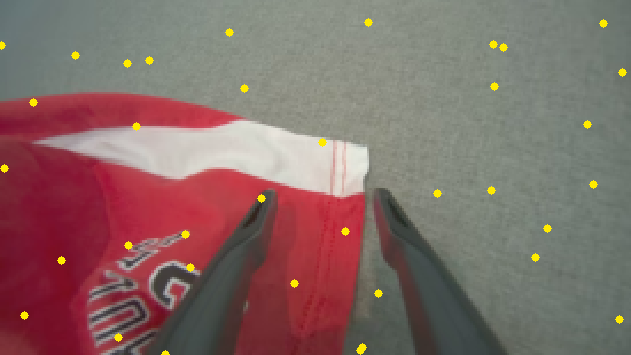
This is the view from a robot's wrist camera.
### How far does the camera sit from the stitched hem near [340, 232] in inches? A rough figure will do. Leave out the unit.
5

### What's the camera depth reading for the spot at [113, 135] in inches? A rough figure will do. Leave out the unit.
7

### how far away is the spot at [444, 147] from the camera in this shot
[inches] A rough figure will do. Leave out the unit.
5

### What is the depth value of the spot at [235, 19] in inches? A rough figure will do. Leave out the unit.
8

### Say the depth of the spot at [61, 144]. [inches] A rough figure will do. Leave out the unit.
7

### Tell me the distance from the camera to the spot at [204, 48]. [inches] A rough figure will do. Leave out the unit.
8

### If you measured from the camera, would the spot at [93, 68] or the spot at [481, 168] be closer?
spot at [481, 168]

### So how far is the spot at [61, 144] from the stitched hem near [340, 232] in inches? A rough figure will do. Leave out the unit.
8

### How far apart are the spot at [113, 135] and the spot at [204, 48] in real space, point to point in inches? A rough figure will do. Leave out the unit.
4

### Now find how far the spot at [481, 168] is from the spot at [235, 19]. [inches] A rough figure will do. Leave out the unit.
8

